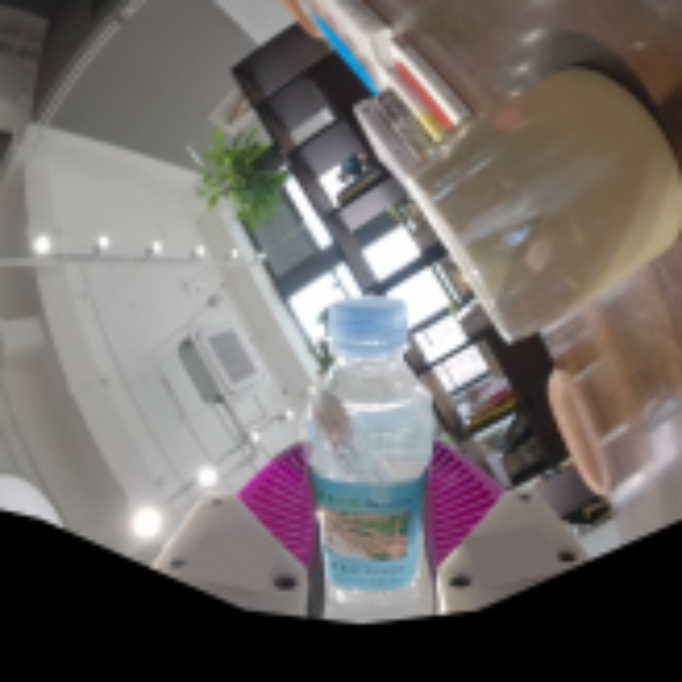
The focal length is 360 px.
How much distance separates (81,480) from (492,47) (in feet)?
11.761

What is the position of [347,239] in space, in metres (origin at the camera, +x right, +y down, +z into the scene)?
(0.025, -0.452, 1.580)

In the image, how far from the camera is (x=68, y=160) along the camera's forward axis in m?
3.136

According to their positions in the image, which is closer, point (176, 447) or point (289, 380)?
point (176, 447)

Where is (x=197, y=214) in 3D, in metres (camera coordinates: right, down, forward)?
(-2.635, -2.211, 5.939)

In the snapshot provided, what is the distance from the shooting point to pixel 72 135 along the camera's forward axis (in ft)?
9.407

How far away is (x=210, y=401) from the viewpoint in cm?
349.3

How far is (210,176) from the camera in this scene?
174.8 cm

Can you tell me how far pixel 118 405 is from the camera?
3243mm

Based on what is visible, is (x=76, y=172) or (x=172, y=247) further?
(x=172, y=247)

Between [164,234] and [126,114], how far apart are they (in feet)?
6.984

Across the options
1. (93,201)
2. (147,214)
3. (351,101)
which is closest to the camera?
(351,101)

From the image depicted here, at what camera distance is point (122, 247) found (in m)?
4.028

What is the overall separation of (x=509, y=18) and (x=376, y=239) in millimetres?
5596

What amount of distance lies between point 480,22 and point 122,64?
410.4cm

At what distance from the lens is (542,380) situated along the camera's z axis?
4.640 feet

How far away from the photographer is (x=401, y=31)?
1.136 ft

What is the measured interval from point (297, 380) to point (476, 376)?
304.3cm

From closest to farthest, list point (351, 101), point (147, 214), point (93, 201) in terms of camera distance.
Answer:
point (351, 101) → point (93, 201) → point (147, 214)

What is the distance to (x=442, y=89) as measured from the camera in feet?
1.145

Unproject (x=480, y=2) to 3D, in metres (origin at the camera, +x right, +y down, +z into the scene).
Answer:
(0.103, -0.251, 0.165)

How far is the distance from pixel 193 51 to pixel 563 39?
428.7 centimetres
